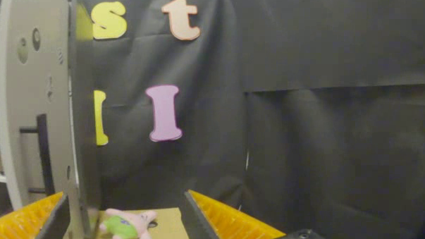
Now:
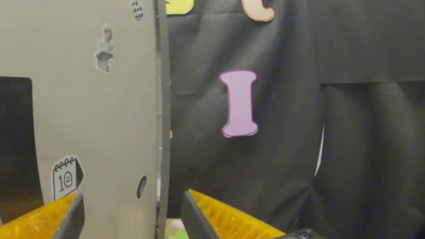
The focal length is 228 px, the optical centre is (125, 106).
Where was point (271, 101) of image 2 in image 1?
[195, 109]
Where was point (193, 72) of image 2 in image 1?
[124, 88]
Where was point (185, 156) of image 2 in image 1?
[118, 157]
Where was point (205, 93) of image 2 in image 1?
[135, 105]
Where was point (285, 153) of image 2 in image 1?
[212, 153]
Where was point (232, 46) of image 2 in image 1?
[160, 64]
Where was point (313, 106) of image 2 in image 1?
[238, 112]
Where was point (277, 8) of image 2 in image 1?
[203, 26]
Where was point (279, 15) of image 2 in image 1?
[205, 32]
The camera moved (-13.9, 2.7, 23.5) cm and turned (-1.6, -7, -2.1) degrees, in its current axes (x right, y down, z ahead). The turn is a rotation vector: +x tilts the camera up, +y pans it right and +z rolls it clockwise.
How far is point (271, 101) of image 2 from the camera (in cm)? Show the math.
In image 1: (195, 109)
Lens distortion: too large to triangulate
Estimated depth ≈ 80.6 cm
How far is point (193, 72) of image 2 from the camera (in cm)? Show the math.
In image 1: (124, 88)
Lens distortion: too large to triangulate
Estimated depth ≈ 87.9 cm
